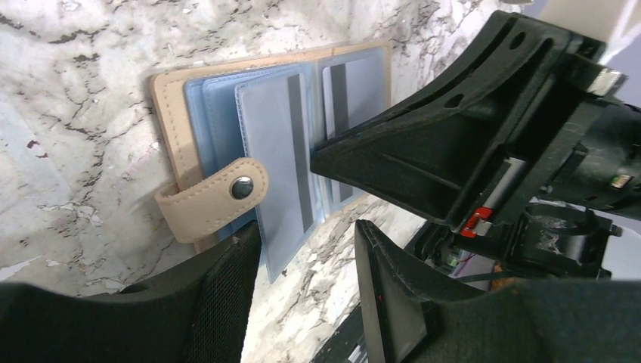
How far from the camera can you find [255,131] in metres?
0.144

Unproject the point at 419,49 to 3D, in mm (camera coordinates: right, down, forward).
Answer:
(78, -110, 264)

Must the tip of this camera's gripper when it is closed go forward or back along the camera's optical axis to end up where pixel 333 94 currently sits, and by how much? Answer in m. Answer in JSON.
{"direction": "forward", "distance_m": 0.039}

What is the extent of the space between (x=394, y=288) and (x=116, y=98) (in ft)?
0.357

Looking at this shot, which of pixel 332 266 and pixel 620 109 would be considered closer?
pixel 620 109

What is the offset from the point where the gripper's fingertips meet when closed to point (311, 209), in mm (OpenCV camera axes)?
(0, -4, 44)

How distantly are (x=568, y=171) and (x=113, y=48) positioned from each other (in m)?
0.191

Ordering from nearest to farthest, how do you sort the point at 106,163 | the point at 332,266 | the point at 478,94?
1. the point at 106,163
2. the point at 478,94
3. the point at 332,266

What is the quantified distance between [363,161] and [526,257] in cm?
25.4

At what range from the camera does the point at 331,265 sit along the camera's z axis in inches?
9.30

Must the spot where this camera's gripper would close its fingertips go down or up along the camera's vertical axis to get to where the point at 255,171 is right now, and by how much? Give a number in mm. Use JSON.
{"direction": "up", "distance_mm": 24}

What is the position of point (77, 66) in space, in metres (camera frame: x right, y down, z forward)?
(-0.077, -0.038, 0.102)

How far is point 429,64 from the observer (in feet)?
0.933

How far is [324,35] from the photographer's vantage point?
18.0 centimetres

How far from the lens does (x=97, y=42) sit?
0.342 ft

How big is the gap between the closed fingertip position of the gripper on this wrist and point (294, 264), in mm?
64

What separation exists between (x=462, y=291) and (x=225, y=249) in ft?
0.229

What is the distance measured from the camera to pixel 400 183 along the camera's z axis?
0.181 meters

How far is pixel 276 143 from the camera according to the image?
15.6 cm

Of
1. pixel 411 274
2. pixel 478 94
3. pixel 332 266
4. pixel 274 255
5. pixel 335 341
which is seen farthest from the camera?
pixel 335 341

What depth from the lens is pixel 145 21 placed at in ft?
0.371

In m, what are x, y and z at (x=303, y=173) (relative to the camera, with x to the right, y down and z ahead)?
(-0.011, -0.007, 0.179)

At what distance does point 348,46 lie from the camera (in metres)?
0.196

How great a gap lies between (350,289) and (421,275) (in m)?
0.193

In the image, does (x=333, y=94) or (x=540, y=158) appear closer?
(x=540, y=158)

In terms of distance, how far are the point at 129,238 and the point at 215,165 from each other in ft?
0.142

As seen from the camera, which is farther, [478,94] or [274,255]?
[274,255]
